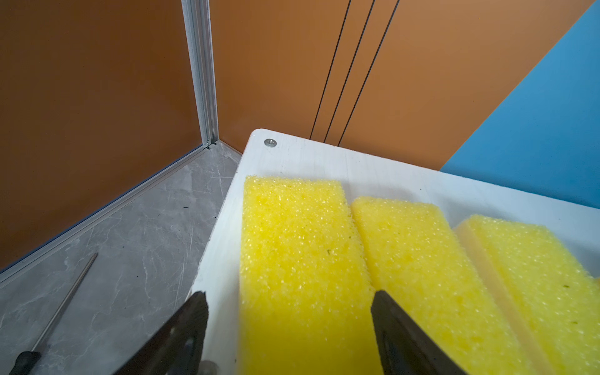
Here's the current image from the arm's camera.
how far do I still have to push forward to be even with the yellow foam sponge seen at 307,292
roughly 5 millimeters
